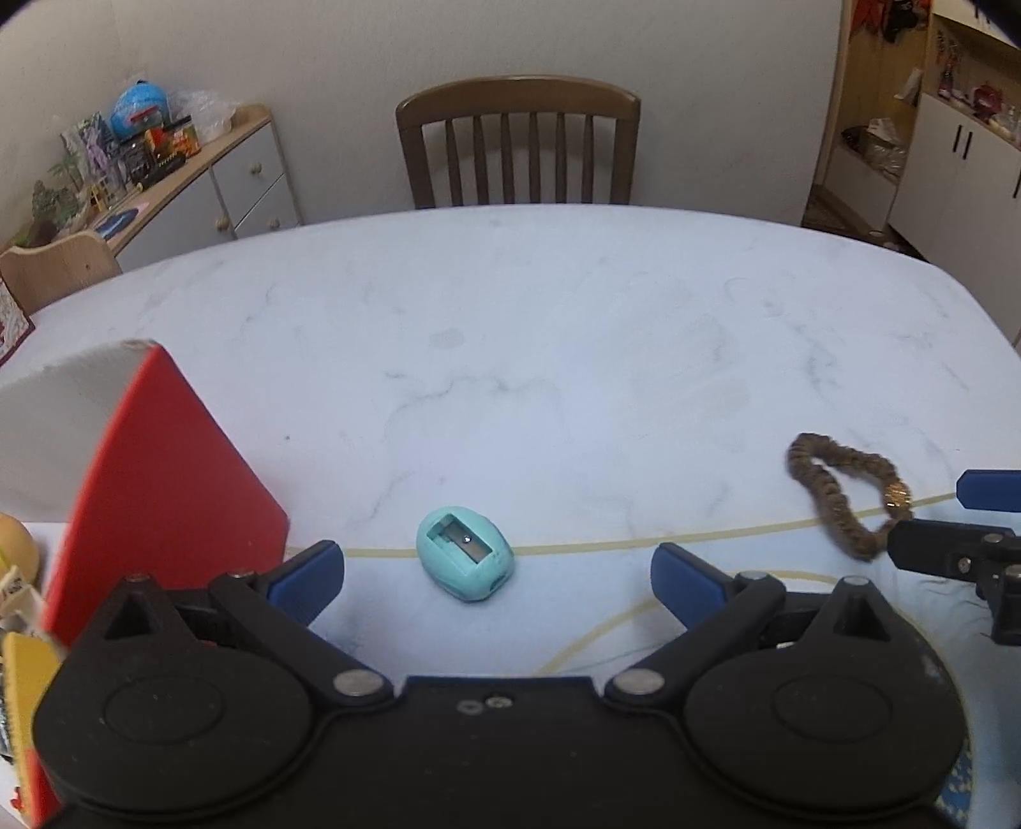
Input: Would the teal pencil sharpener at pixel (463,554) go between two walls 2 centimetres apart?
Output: no
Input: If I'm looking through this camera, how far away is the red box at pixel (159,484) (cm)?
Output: 11.2 centimetres
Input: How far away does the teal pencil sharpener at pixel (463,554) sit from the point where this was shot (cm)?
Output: 16.9 centimetres
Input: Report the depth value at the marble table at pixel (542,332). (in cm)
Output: 26.8 centimetres
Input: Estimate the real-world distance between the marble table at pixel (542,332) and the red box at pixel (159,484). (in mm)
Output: 212 millimetres
